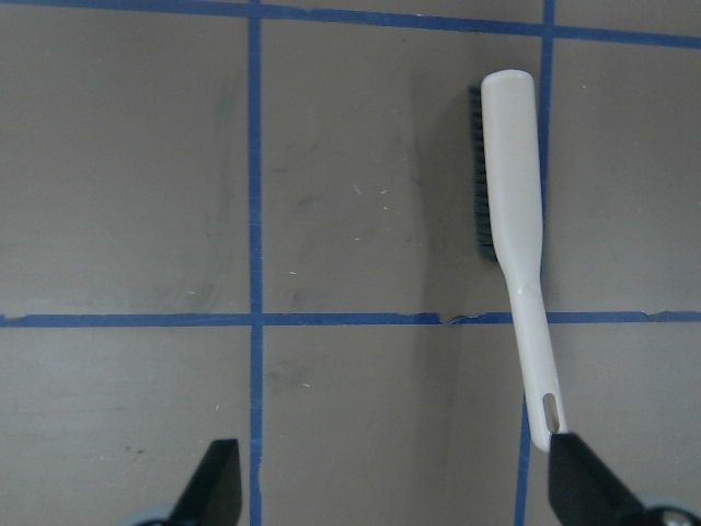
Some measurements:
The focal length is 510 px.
Query: Between the point at <225, 426> and the point at <661, 502>, which is further from where the shot was taken?
Result: point at <661, 502>
Query: Between the point at <390, 473> and the point at <20, 206>, which is further from where the shot was taken?
Result: point at <390, 473>
Query: Between the point at <601, 505> and the point at <228, 196>, which is further from where the shot was taken?
Result: point at <228, 196>
Query: how far away is the point at <101, 144> from the camera in this shot
(in mm)
Result: 378
